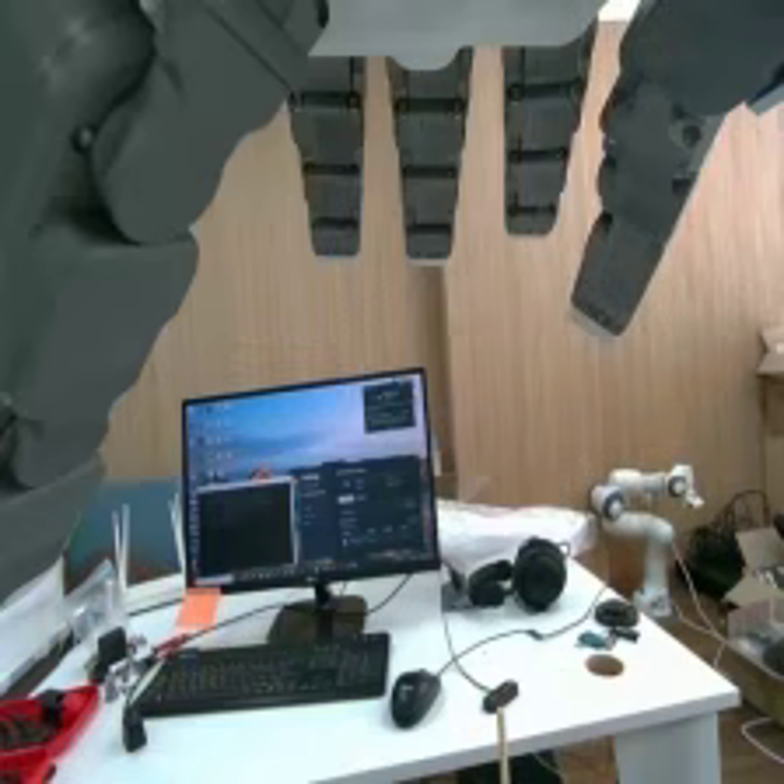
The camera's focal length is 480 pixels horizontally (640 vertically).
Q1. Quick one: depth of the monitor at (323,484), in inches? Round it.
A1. 40 inches

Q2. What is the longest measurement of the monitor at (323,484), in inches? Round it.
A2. 21 inches

